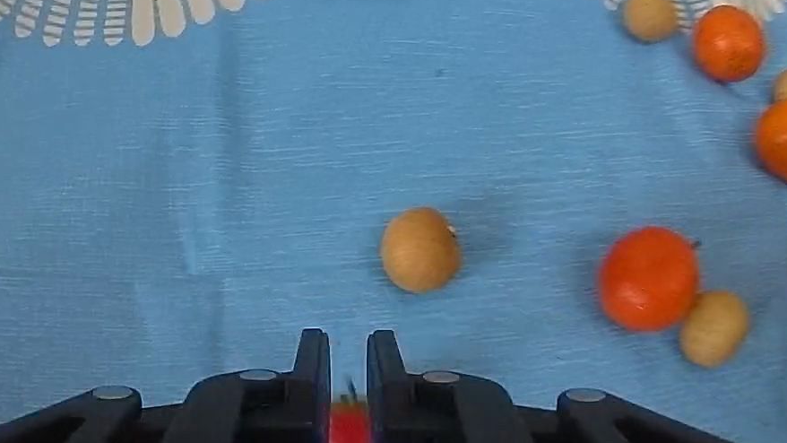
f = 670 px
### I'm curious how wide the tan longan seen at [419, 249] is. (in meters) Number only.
0.026

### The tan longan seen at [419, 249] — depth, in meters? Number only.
0.214

